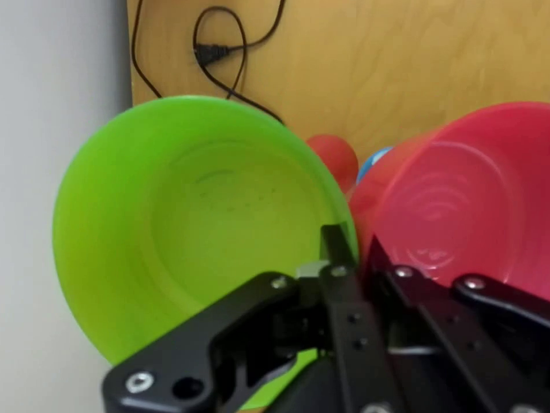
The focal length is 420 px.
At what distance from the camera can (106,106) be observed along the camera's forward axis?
564mm

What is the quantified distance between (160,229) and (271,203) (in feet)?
0.192

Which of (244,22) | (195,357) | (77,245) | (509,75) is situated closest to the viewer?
(195,357)

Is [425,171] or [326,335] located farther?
[425,171]

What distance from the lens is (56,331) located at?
1.841ft

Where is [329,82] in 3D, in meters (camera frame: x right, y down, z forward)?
(0.058, -0.134, 0.461)

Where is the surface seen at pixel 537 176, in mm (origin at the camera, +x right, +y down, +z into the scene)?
(116, -13, 190)

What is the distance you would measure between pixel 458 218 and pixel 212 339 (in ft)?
0.511

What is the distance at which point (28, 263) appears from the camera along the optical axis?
502mm

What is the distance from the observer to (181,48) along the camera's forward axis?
0.515 meters

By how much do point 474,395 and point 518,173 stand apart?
0.148m

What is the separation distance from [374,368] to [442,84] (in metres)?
0.400

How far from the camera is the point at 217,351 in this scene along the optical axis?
9.4 cm

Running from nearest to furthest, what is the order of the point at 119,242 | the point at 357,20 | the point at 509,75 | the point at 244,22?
the point at 119,242 → the point at 509,75 → the point at 357,20 → the point at 244,22

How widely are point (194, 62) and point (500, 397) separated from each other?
50.5 cm

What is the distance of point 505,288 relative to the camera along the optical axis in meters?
0.119

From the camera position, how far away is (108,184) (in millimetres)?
185

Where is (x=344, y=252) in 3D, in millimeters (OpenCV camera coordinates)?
(23, 16, 142)

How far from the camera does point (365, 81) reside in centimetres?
44.6

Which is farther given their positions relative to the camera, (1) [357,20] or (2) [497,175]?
(1) [357,20]

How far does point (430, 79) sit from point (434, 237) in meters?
0.266

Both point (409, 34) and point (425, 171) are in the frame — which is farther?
point (409, 34)

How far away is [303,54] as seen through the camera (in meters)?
0.462
